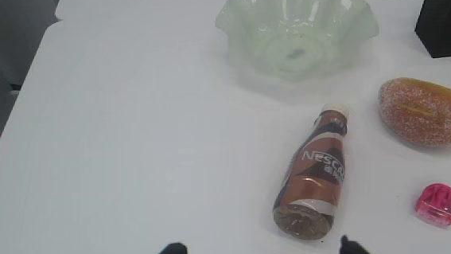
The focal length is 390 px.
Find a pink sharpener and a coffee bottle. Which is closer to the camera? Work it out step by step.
Pink sharpener: pixel (437, 207), depth ~ 39.0 cm
Coffee bottle: pixel (306, 201), depth ~ 34.8 cm
Comparison: 34.8 < 39.0
Closer: coffee bottle
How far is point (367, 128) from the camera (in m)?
0.480
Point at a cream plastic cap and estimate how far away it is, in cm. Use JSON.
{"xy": [342, 108], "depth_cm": 44.6}
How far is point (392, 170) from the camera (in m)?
0.439
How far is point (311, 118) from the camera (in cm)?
49.4
